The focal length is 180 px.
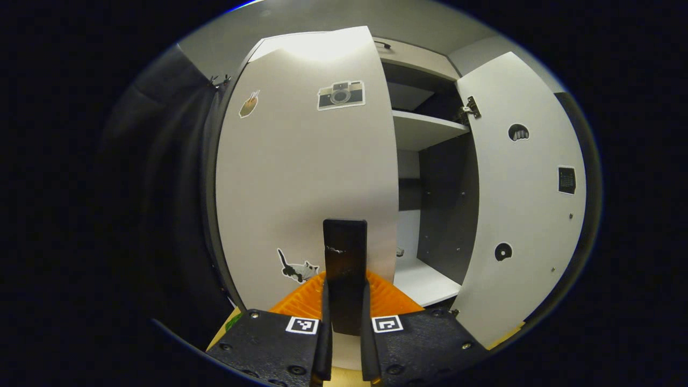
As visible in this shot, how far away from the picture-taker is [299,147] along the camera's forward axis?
13.8cm

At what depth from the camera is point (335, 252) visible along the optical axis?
0.103m

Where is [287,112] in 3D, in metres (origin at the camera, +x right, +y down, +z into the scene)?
(-0.052, -0.088, 0.137)

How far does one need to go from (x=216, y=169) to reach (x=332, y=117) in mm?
135

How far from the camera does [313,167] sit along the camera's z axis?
137 mm

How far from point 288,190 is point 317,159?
1.47 inches

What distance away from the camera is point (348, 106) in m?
0.135

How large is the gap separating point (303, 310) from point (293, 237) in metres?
0.077

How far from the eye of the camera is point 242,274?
0.148 meters

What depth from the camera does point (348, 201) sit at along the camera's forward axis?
0.445 feet

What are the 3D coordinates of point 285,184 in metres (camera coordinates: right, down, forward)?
(-0.049, -0.011, 0.139)

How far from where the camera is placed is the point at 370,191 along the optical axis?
135 millimetres

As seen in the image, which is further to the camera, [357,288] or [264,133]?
[264,133]

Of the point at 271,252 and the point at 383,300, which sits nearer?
the point at 383,300

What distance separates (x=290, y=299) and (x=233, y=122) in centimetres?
19.4

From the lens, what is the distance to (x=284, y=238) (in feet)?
0.460

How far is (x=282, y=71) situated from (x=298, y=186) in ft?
0.517

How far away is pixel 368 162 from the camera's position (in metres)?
0.136

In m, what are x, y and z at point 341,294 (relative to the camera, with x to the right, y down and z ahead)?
(-0.001, 0.079, 0.104)

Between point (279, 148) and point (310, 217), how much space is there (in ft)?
0.241
